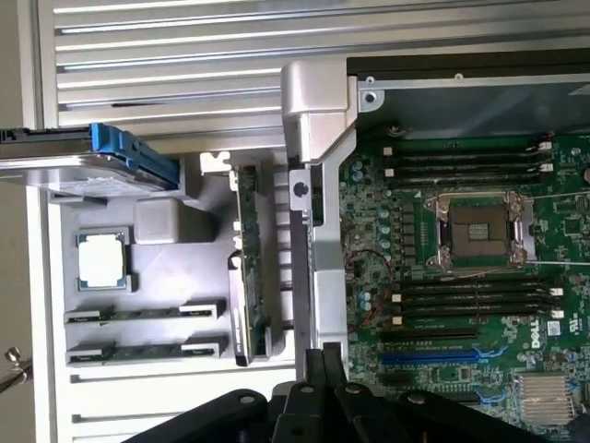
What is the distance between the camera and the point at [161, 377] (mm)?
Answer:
367
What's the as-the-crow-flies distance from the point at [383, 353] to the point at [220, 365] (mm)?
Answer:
162
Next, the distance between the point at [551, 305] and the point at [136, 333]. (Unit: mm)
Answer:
400
